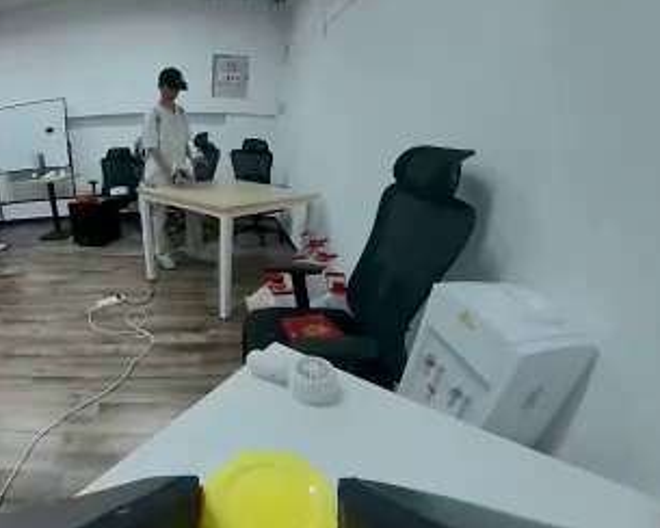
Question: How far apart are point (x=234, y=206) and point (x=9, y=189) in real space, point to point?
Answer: ~4.14 m

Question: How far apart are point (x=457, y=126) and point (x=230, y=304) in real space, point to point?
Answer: ~1.79 m

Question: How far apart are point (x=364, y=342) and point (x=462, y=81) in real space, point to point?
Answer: ~0.98 m

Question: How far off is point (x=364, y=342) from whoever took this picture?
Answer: Roughly 0.88 m.

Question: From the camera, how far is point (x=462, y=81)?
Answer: Looks like 1.12 m.

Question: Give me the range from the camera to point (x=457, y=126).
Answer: It's about 1.15 m away.

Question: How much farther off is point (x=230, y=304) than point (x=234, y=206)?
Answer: About 0.39 m further away.

